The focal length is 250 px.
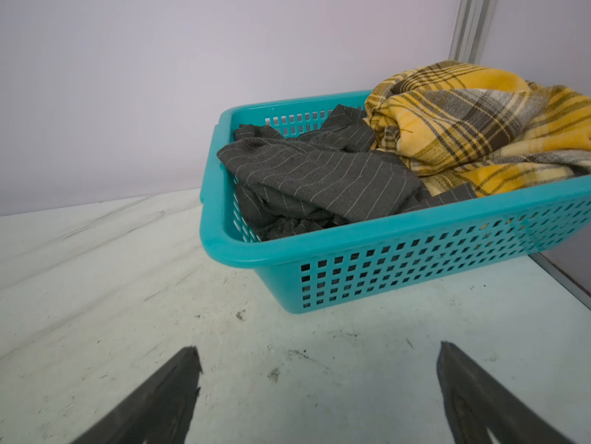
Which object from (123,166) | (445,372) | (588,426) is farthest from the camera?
(123,166)

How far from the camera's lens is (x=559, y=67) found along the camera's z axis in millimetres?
237

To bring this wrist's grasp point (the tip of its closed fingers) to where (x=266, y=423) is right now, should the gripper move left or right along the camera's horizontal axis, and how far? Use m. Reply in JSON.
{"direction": "left", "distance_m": 0.024}

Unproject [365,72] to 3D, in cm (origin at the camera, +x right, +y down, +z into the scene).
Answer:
(10.8, -21.2, 36.6)

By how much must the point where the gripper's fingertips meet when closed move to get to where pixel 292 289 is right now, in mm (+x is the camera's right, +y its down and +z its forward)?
(-8, -5, 78)

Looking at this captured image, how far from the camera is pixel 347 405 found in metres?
0.16

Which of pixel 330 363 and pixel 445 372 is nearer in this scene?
pixel 445 372

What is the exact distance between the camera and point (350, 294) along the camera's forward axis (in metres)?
0.20

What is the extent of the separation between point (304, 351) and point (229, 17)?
1.201ft

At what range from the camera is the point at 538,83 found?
26.0 centimetres

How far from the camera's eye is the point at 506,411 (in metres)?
0.06

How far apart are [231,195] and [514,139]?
25.1 centimetres

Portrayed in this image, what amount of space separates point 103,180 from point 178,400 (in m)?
0.42

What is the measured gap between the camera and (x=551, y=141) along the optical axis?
18.7 cm

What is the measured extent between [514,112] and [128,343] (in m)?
0.38

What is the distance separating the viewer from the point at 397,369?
0.17 metres

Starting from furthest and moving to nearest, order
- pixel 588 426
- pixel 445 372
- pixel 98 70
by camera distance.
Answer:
pixel 98 70 → pixel 588 426 → pixel 445 372

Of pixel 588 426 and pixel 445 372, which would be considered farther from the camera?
pixel 588 426

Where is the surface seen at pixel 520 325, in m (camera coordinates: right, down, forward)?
(0.180, 0.077, 0.187)

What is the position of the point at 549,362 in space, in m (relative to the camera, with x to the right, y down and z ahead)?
(0.181, 0.094, 0.165)

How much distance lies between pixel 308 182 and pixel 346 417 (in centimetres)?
14.7

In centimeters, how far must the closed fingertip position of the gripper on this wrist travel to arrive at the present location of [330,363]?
10.2

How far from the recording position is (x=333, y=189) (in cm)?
17.8

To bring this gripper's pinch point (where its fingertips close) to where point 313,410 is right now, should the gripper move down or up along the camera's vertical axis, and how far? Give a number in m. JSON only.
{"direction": "down", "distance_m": 0.065}

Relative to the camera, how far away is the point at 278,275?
0.16 meters

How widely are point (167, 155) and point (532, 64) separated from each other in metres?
0.49
